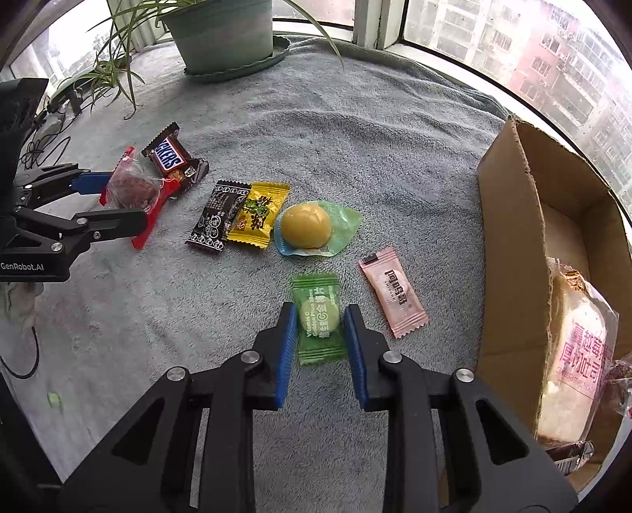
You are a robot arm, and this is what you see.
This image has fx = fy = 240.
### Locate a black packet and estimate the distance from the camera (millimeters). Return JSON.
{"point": [217, 217], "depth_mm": 137}

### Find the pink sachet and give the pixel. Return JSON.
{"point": [393, 292]}

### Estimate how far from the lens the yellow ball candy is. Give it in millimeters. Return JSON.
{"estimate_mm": 127}

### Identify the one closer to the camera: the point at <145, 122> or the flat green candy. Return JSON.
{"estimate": "flat green candy"}

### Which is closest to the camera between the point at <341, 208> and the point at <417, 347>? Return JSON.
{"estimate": "point at <417, 347>"}

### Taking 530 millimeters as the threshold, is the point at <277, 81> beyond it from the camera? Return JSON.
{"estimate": false}

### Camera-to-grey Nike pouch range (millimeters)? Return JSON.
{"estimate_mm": null}

